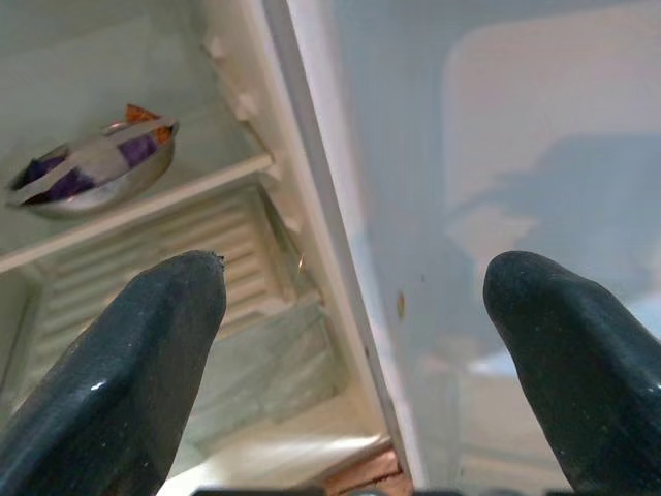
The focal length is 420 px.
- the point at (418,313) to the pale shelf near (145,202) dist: 0.259 meters.
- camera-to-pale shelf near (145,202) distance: 0.357 meters.
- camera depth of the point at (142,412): 0.062 meters.
